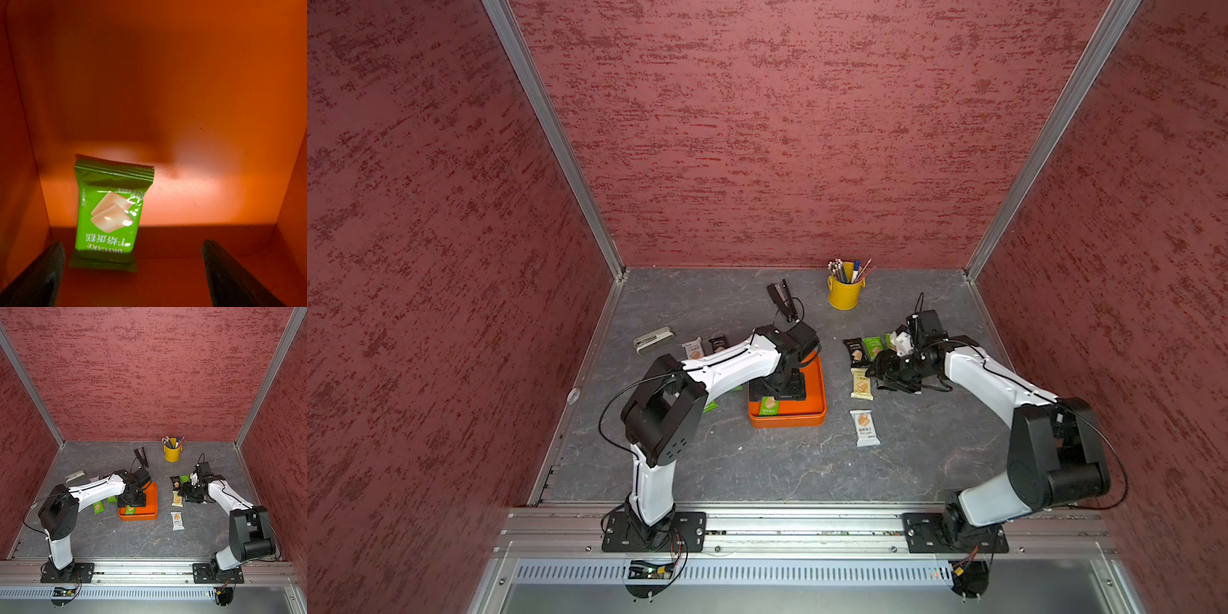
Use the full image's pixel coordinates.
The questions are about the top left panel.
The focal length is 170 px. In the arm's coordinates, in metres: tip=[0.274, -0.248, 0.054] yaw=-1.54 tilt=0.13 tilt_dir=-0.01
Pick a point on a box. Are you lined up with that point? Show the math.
Box: pixel (222, 92)
Going straight down, the gripper lands at: (133, 216)
Error right in the picture ~ 0.055 m
Error up in the picture ~ 0.076 m
Picture right, in the arm's axes = (cos(yaw), sin(yaw)) = (cos(-1.54), sin(-1.54)) = (0.031, -1.000)
Picture up, in the arm's axes = (-sin(yaw), cos(yaw)) = (1.000, 0.031)
Move = error right * picture right + error up * picture up = 0.055 * (0.031, -1.000) + 0.076 * (1.000, 0.031) = (0.078, -0.053) m
Goal = tip + move = (0.274, -0.248) + (0.078, -0.053) = (0.352, -0.301) m
Distance to move = sqrt(0.078**2 + (-0.053)**2) = 0.094 m
Lined up (within 0.02 m)? 0.094 >= 0.02, so no
